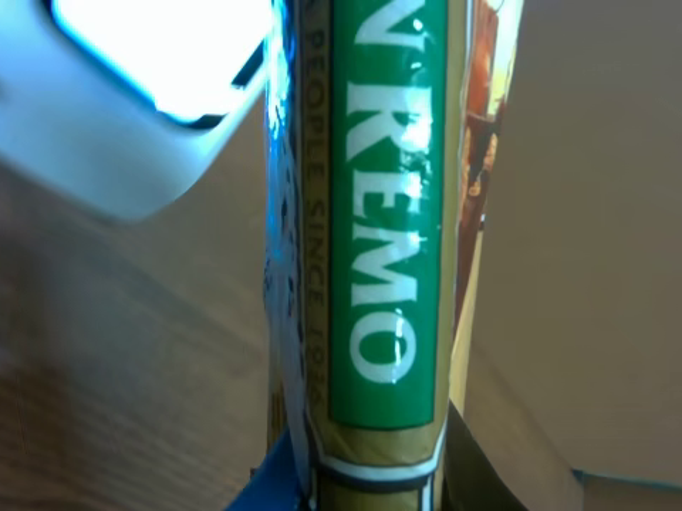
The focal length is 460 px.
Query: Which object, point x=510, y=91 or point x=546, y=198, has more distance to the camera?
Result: point x=546, y=198
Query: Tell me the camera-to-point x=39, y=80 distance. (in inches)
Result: 6.6 inches
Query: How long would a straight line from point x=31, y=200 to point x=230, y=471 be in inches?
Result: 6.4 inches
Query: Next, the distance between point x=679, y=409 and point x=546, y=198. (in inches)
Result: 12.4 inches
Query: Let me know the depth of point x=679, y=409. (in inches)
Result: 17.7 inches
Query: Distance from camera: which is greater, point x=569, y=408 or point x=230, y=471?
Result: point x=569, y=408
